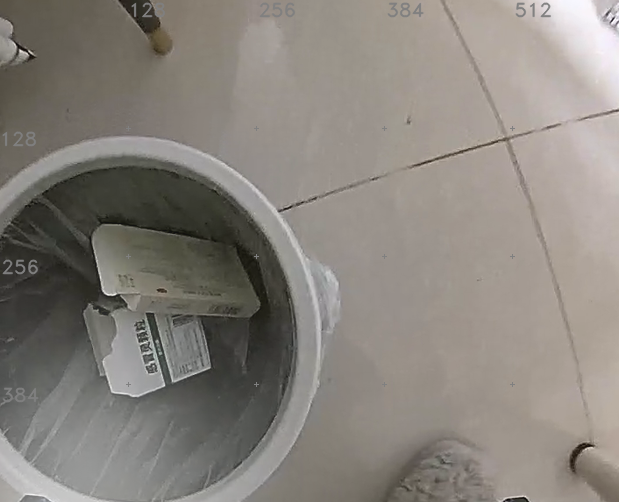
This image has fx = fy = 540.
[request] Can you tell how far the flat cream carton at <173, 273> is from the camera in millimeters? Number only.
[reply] 414
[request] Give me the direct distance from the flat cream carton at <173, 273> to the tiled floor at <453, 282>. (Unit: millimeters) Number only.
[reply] 305
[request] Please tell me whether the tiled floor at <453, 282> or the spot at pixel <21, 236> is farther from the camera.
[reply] tiled floor at <453, 282>
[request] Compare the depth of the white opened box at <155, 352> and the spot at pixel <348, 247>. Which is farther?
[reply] spot at pixel <348, 247>
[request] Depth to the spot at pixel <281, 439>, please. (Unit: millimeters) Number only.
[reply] 296
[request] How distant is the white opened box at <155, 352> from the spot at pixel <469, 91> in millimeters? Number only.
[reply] 435
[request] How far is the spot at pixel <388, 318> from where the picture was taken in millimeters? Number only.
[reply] 567
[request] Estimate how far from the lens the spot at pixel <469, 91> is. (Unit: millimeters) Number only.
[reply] 581
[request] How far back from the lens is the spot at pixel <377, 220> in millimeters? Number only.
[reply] 571
